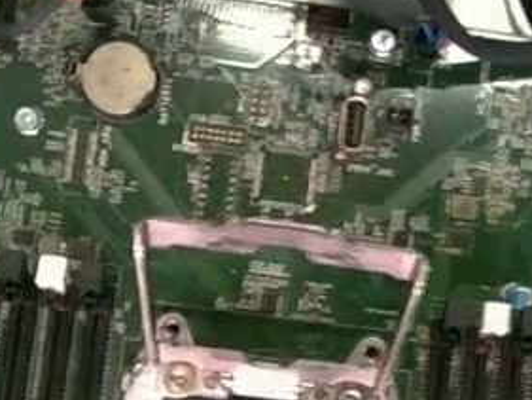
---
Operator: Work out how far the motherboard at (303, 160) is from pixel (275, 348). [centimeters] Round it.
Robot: Around 5 centimetres.
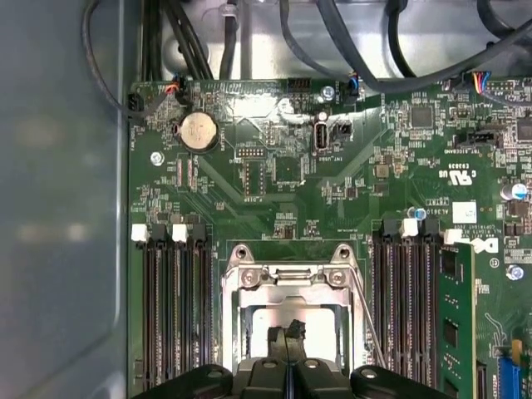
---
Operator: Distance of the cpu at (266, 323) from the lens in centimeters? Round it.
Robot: Roughly 17 centimetres.
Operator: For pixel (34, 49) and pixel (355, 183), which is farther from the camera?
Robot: That would be pixel (355, 183).
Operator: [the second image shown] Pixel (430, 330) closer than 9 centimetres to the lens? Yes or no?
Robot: no
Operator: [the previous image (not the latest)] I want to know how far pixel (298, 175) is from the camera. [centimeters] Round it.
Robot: 21 centimetres, roughly.
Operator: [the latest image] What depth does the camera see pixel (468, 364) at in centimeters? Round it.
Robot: About 15 centimetres from the camera.
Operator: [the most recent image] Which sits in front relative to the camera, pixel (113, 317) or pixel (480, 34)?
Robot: Closer: pixel (113, 317)
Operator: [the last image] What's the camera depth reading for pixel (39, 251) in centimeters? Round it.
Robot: I'd say 12 centimetres.
